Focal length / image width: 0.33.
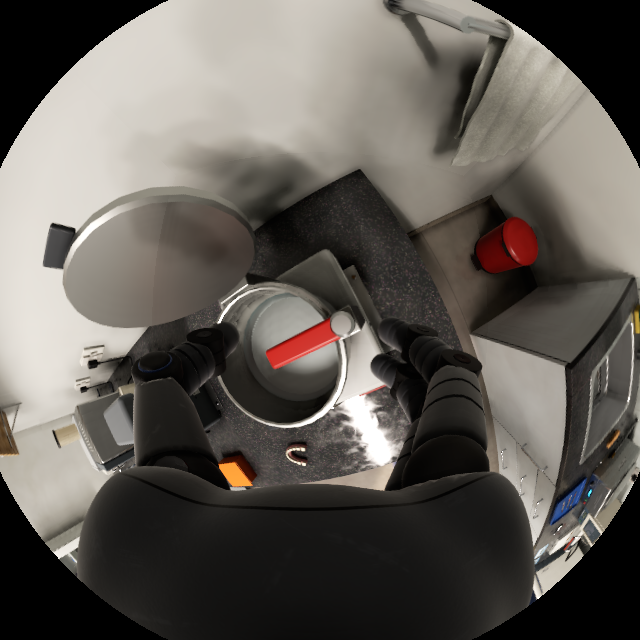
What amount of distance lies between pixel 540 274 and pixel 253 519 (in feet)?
5.160

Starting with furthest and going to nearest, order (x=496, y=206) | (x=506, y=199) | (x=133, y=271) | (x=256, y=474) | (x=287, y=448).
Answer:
(x=496, y=206) > (x=506, y=199) > (x=256, y=474) > (x=287, y=448) > (x=133, y=271)

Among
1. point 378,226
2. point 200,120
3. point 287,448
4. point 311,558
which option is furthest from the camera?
point 287,448

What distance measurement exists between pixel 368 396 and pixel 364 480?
1425 mm

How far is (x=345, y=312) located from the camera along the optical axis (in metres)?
0.191

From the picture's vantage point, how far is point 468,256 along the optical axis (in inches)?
41.05

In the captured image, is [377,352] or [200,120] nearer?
[200,120]

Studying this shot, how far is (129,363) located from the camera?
2.015 feet

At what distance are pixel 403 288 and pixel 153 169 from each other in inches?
17.09

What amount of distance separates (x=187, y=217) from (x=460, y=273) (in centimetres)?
135.1

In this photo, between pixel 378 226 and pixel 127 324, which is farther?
pixel 378 226

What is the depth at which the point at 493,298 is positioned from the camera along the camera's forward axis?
1016 millimetres

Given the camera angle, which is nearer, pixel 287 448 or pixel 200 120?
pixel 200 120

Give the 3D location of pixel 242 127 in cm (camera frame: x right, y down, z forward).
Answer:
(-9.8, -24.3, 17.8)

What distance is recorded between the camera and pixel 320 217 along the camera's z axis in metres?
0.393

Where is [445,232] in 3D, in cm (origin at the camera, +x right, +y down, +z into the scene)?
(76.4, -53.2, 106.9)

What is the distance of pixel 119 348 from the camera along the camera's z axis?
1.772 ft

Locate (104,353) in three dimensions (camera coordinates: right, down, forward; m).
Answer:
(-0.784, 0.122, 0.485)

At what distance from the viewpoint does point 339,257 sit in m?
0.390

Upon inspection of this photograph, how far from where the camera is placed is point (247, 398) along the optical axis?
288 millimetres

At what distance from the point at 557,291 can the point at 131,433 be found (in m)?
1.678

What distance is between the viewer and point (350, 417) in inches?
15.92

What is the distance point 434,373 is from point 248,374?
30.2cm
